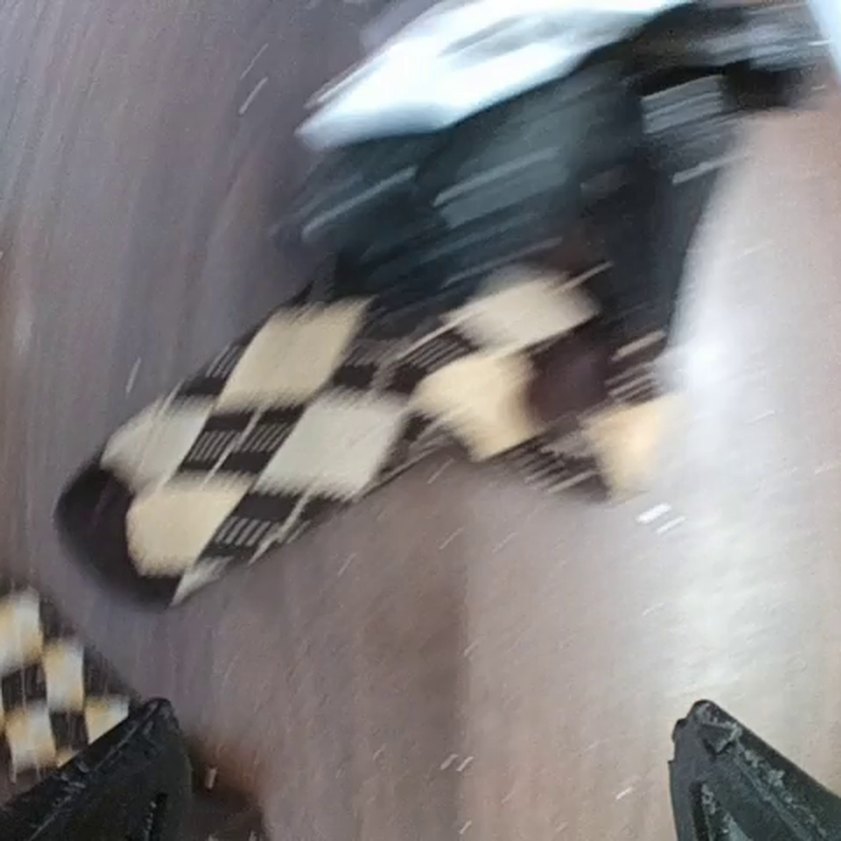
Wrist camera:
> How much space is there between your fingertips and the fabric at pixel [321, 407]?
0.128 m
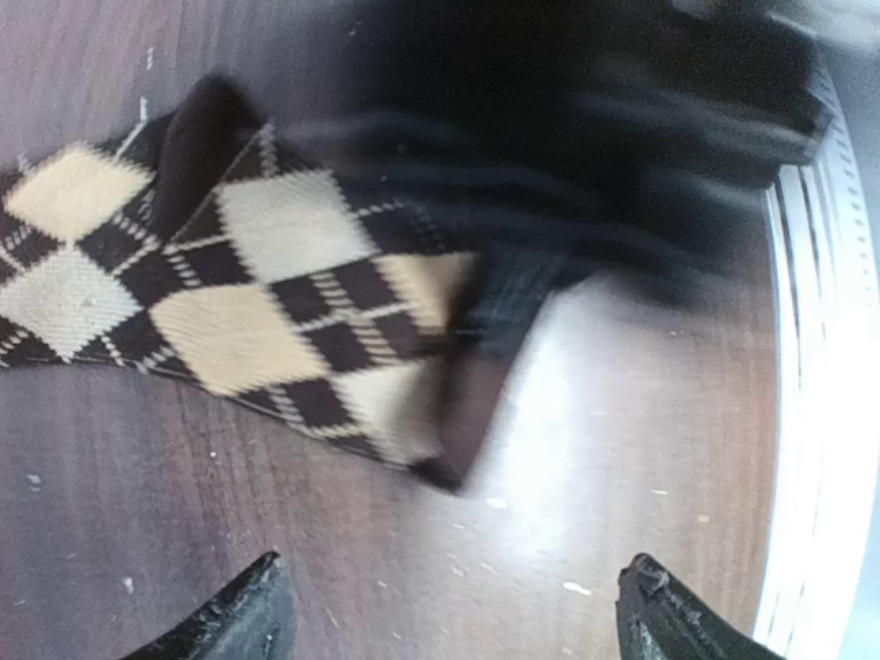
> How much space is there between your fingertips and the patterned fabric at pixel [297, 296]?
0.092 m
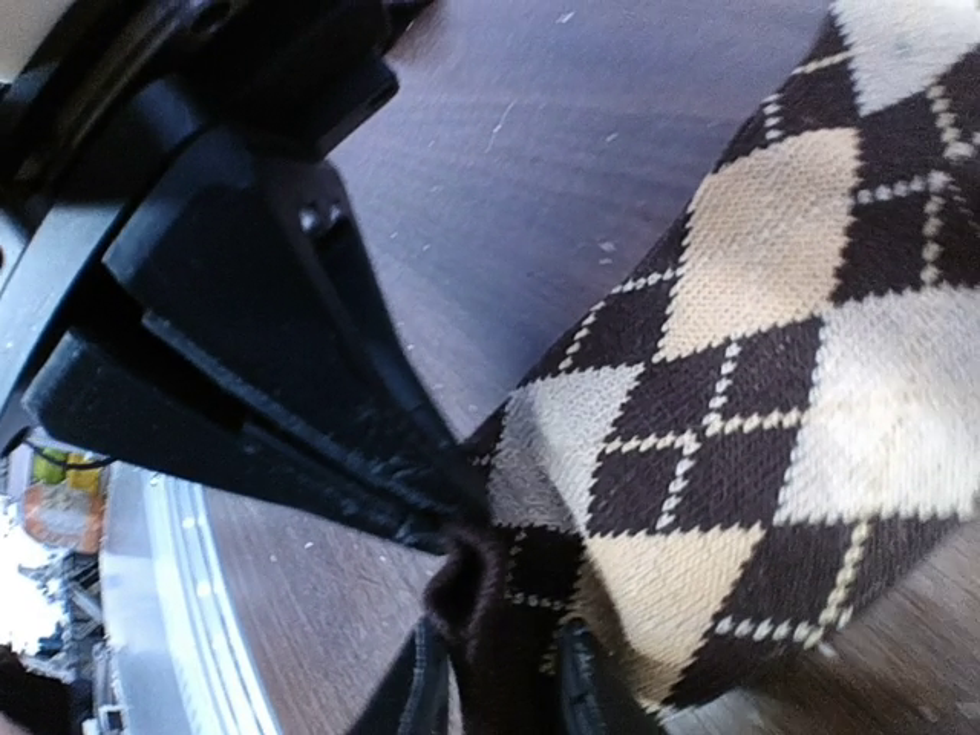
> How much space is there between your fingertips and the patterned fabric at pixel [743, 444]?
0.059 m
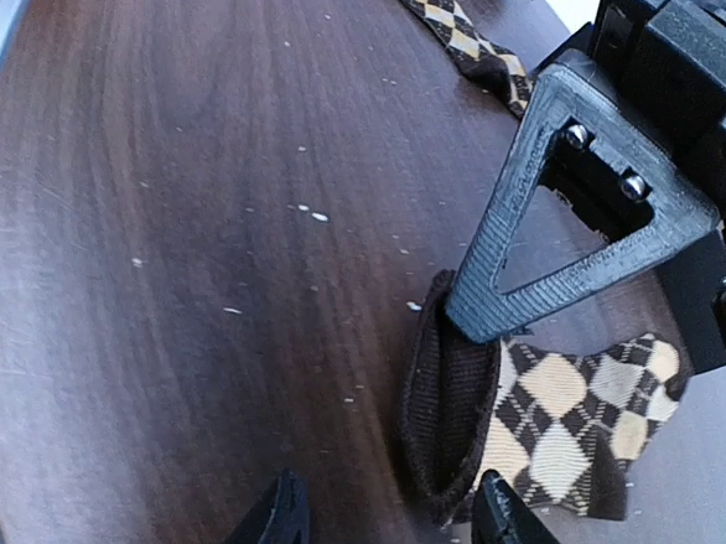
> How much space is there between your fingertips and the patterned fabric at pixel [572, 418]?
0.139 m
